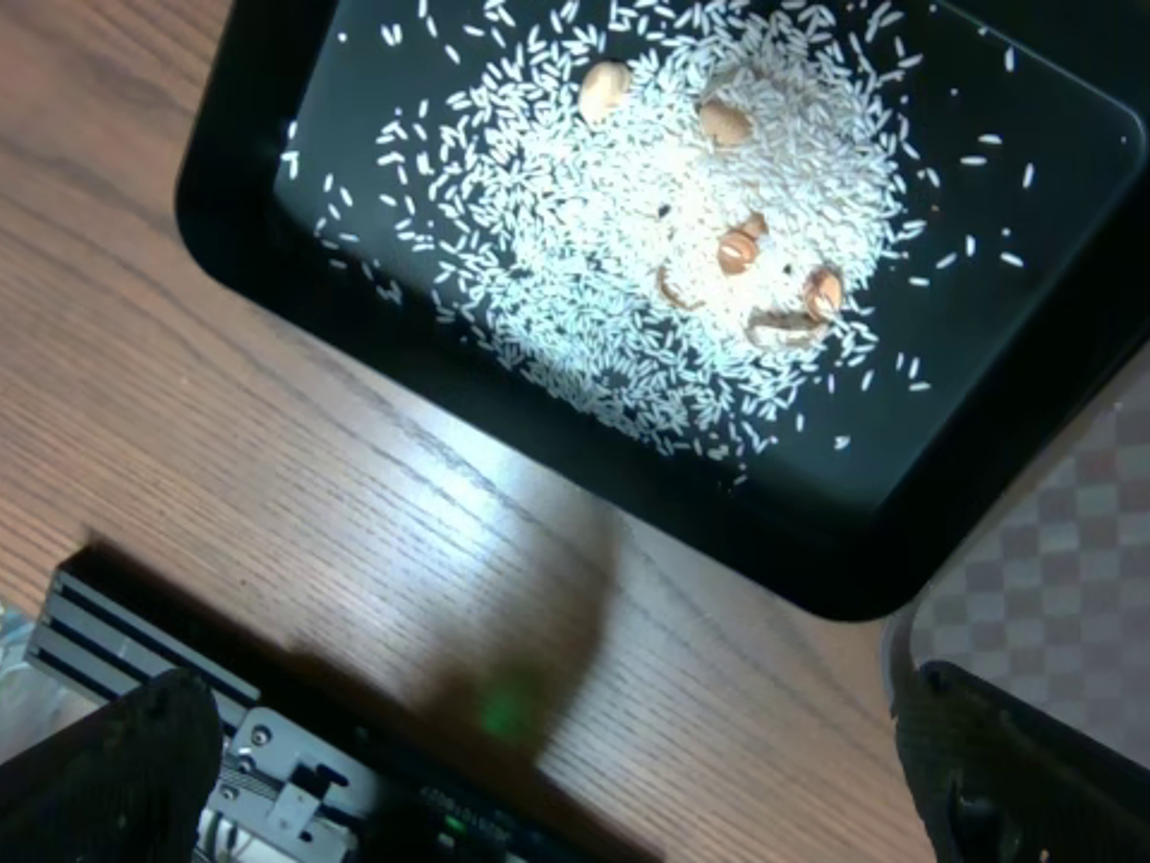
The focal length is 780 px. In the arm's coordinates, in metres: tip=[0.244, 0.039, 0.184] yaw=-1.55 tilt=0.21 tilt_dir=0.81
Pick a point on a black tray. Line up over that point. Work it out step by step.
Black tray: pixel (1148, 111)
Going straight down, the gripper lands at: (629, 366)
Error right in the picture ~ 0.147 m
Error up in the picture ~ 0.084 m
Picture right, in the arm's axes = (cos(yaw), sin(yaw)) = (cos(-1.55), sin(-1.55)) = (0.021, -1.000)
Picture up, in the arm's axes = (-sin(yaw), cos(yaw)) = (1.000, 0.021)
Move = error right * picture right + error up * picture up = 0.147 * (0.021, -1.000) + 0.084 * (1.000, 0.021) = (0.087, -0.145) m
Goal = tip + move = (0.244, 0.039) + (0.087, -0.145) = (0.331, -0.106) m
Length of the move = sqrt(0.087**2 + (-0.145)**2) = 0.169 m
Lined up to begin with (within 0.02 m)? 0.169 >= 0.02, so no
